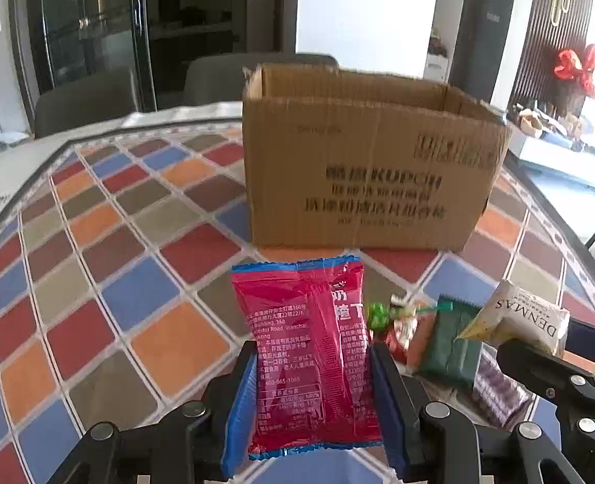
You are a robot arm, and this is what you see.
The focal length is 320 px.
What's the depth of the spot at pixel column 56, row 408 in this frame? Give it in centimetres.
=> 17.9 centimetres
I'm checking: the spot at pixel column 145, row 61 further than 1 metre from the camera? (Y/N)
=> Y
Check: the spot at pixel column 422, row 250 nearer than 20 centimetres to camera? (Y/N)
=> N
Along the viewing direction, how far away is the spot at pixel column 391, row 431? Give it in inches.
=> 2.8 inches
